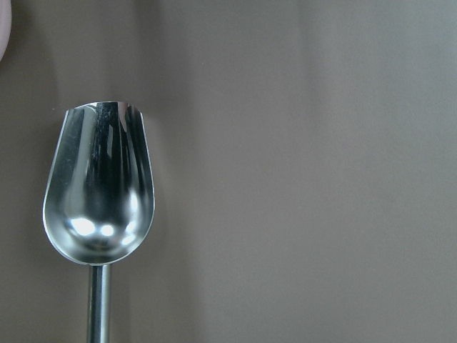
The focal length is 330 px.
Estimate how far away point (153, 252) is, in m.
0.338
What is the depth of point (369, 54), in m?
0.324
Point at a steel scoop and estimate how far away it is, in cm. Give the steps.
Location: (101, 194)
Opposite edges: (42, 210), (148, 231)
Apparent size = √((148 - 42)² + (231 - 210)²) = 108 px
Real size ≈ 9.7 cm
Depth = focal length · real size / apparent size = 330 · 9.7 / 108 = 29.6 cm
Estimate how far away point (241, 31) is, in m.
0.322
